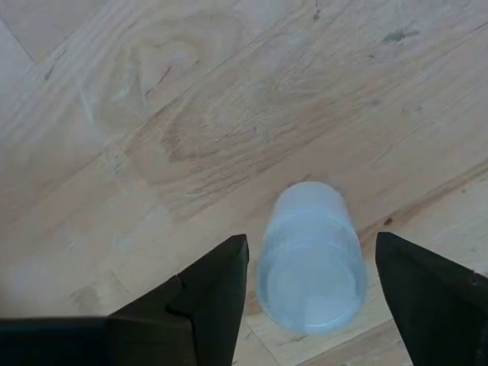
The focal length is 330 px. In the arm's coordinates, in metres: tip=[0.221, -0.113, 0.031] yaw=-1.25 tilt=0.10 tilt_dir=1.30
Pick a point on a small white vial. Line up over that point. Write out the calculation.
Small white vial: at (309, 258)
Where the gripper would land: (312, 243)
Offset right in the image ≈ -0.002 m
Offset up in the image ≈ 0.001 m
Image right, in the arm's axes = (cos(yaw), sin(yaw)) = (cos(-1.25), sin(-1.25)) = (0.315, -0.949)
Image up, in the arm's axes = (-sin(yaw), cos(yaw)) = (0.949, 0.315)
Move = offset right × image right + offset up × image up = -0.002 × (0.315, -0.949) + 0.001 × (0.949, 0.315) = (0.000, 0.002) m
Target = tip + move = (0.221, -0.113) + (0.000, 0.002) = (0.221, -0.111) m
Distance to move = √(0.000² + 0.002²) = 0.002 m
Lined up before moving (within 0.02 m)? 0.002 < 0.02, so yes
